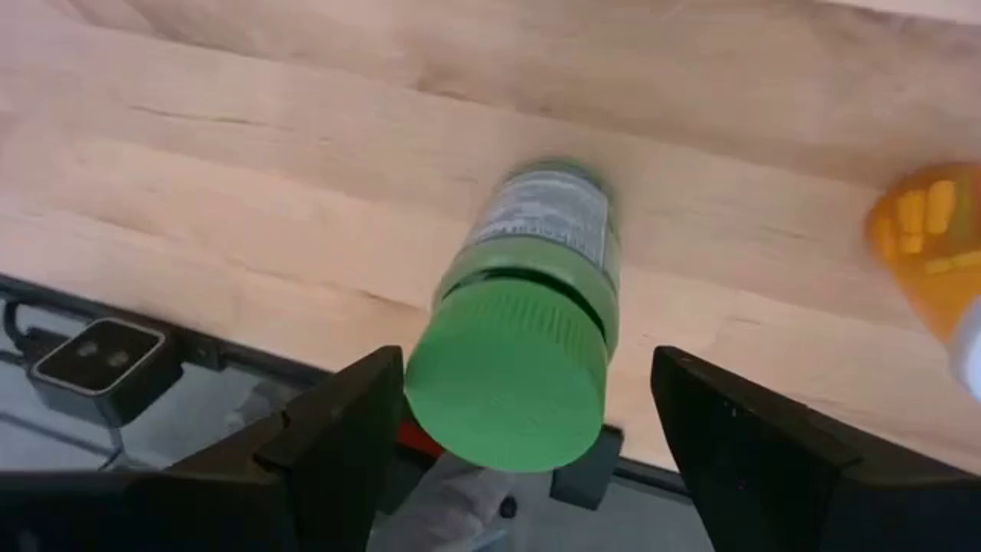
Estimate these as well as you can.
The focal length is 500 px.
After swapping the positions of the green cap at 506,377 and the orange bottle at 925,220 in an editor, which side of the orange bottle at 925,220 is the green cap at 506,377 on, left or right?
Right.

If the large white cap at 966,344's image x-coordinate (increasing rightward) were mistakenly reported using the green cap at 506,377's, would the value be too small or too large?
Too small.

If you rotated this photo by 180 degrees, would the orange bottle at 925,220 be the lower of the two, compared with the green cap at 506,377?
Yes.

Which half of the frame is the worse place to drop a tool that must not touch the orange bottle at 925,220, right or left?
Right.

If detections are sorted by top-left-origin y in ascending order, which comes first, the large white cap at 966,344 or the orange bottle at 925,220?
The orange bottle.

